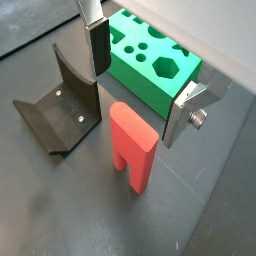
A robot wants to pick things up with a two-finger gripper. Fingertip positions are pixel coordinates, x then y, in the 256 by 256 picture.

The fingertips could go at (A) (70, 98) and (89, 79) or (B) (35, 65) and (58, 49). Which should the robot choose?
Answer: A

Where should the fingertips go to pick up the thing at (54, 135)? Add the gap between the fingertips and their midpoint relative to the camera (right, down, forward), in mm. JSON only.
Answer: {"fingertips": [[60, 78], [69, 60]], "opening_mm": 42, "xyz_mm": [-120, -89, 310]}

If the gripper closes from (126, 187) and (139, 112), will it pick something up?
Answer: Yes

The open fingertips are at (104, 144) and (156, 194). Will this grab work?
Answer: No

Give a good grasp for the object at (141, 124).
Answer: [[106, 119], [159, 170]]

